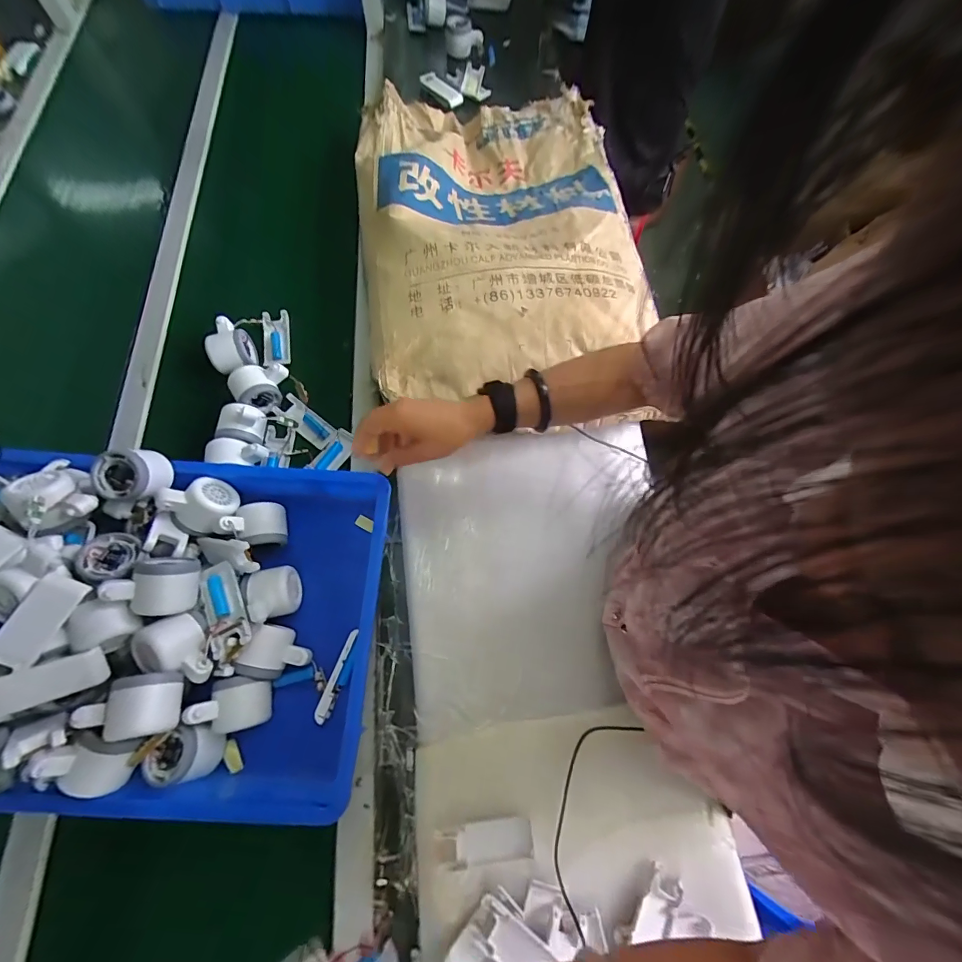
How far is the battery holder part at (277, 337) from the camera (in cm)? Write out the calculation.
Edges: (281, 310), (283, 365)
Actual size ≈ 9.1 cm
Size in the image = √((283 − 281)² + (365 − 310)²) = 55 px
Focal length ≈ 410 px
Distance = focal length × actual size / size in the image = 410 × 9.1 / 55 = 67.8 cm
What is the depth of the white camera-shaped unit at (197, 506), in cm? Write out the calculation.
Edges: (155, 504), (240, 504)
Actual size ≈ 10.6 cm
Size in the image = 240 − 155 = 85 px
Distance = focal length × actual size / size in the image = 410 × 10.6 / 85 = 51.1 cm
